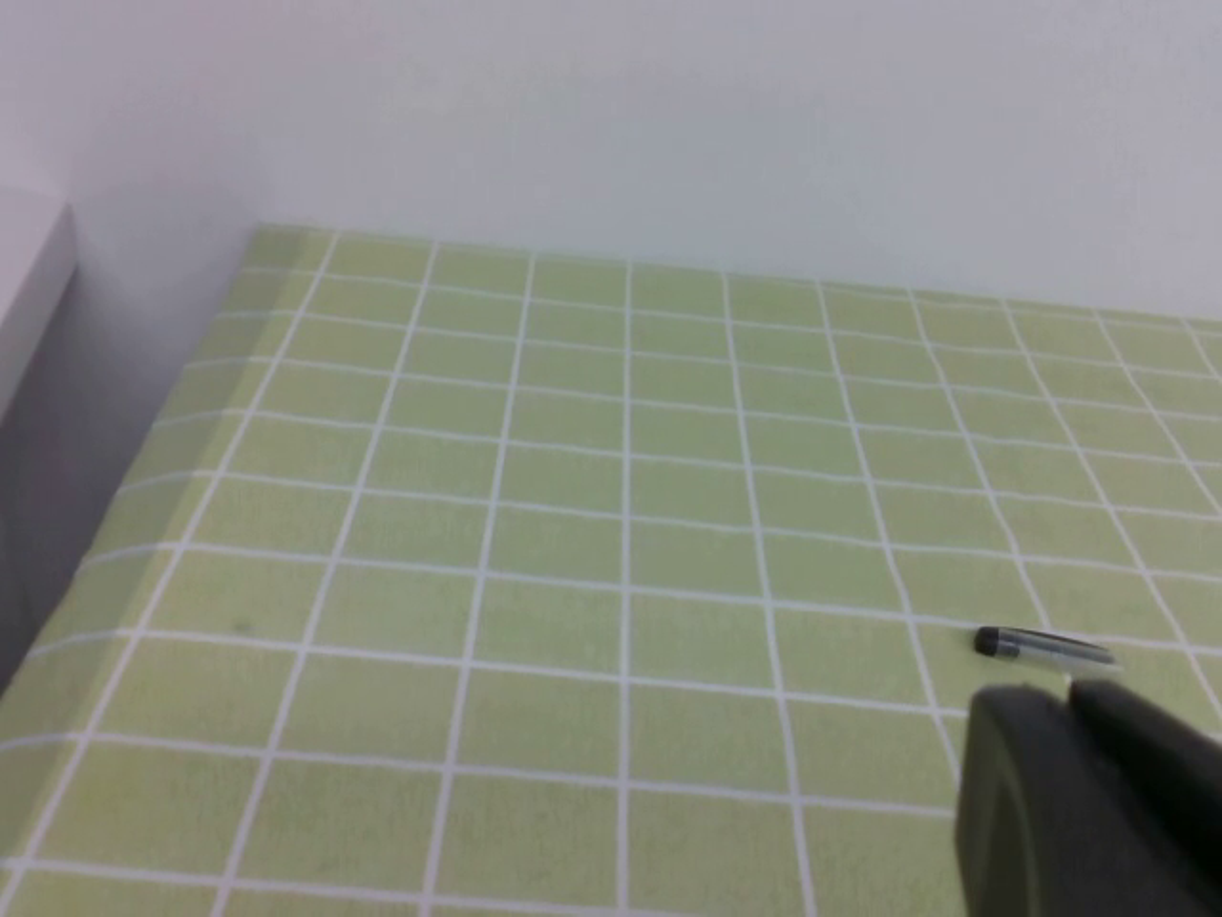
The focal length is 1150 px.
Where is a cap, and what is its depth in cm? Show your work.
Position in the image: (1041, 644)
Endpoints: (974, 638), (1114, 659)
Apparent size = √((1114 - 974)² + (659 - 638)²) = 142 px
Physical size ≈ 5.0 cm
Depth = focal length × physical size / apparent size = 1150 × 5.0 / 142 = 40.5 cm
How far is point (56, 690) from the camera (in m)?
0.342
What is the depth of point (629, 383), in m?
0.510
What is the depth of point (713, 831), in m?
0.327
